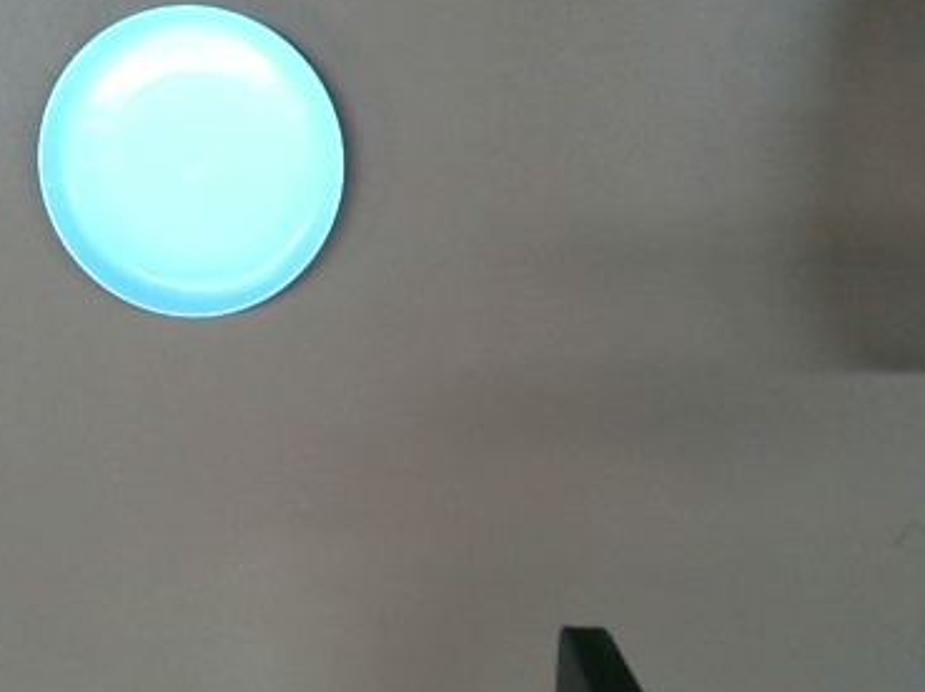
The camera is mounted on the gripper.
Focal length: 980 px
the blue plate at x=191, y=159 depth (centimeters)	59.0
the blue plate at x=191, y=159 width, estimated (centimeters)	18.3
